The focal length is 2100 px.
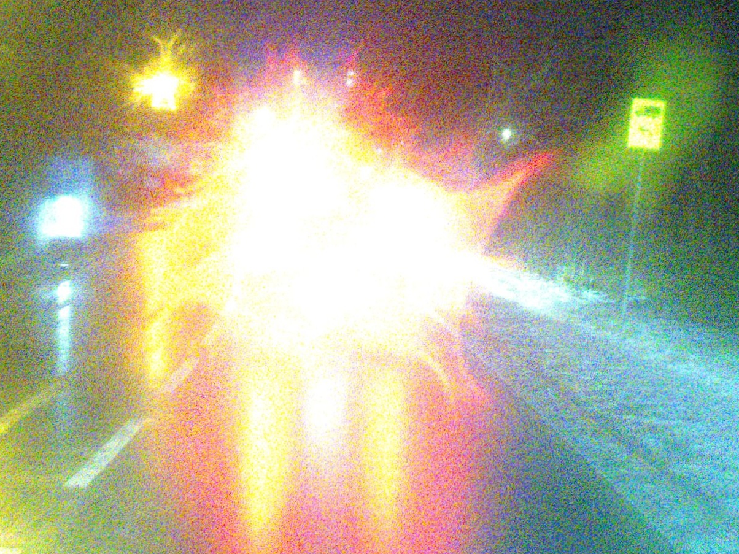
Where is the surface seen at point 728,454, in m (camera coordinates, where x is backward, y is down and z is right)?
(-13.11, 1.10, 2.23)

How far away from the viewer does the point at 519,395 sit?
17.7m

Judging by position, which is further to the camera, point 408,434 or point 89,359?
point 89,359

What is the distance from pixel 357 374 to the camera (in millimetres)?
22566

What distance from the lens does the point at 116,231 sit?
58750mm

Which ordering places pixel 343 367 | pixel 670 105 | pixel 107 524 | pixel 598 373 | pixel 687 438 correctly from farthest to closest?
pixel 670 105 → pixel 343 367 → pixel 598 373 → pixel 687 438 → pixel 107 524

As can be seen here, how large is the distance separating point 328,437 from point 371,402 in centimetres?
59

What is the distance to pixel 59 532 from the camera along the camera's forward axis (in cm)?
1027

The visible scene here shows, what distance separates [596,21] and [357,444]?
6935 millimetres

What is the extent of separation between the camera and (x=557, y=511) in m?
11.1

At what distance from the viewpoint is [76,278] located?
193ft

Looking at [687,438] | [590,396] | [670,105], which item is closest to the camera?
[687,438]

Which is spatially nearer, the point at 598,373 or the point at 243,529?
the point at 243,529

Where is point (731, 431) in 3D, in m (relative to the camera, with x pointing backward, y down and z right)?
(-14.35, 1.05, 2.47)

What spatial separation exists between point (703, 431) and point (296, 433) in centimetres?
881

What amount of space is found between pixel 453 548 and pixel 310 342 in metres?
12.6

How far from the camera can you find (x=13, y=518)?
10.4 metres

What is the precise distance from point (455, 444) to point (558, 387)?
14.1 ft

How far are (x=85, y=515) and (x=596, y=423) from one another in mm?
5646

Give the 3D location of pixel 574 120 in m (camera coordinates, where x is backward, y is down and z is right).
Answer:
(-26.45, -1.96, 2.58)

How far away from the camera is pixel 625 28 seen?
26329 mm

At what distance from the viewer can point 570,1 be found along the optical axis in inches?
1043

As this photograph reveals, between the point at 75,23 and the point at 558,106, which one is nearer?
the point at 558,106
